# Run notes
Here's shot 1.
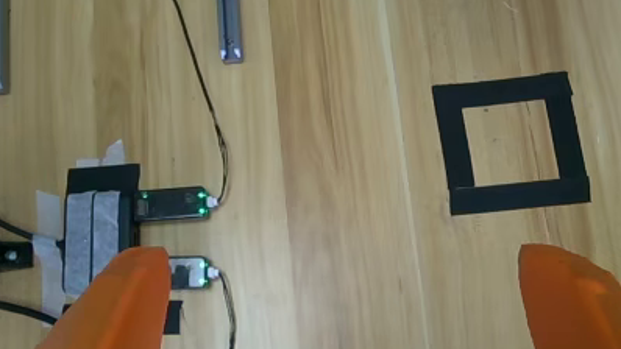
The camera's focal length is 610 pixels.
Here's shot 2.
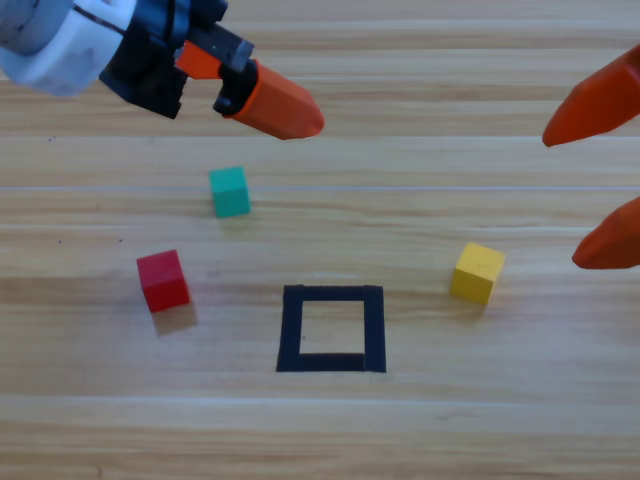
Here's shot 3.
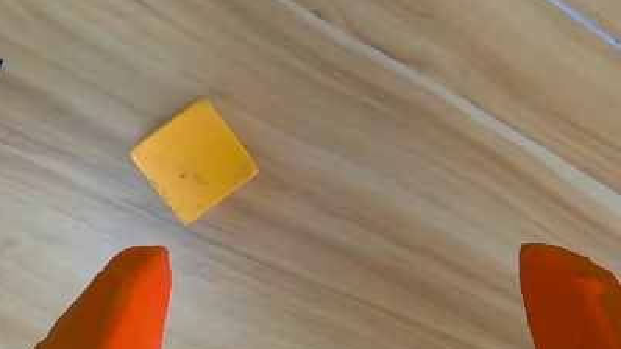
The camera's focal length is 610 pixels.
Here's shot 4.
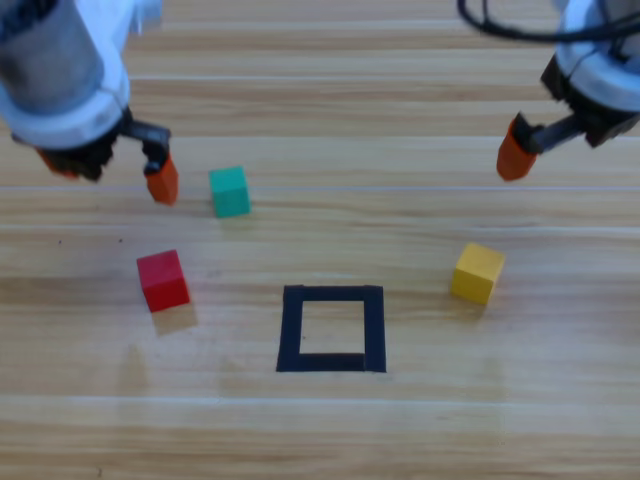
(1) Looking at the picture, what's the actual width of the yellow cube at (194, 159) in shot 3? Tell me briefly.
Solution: My estimate is 4.5 cm.
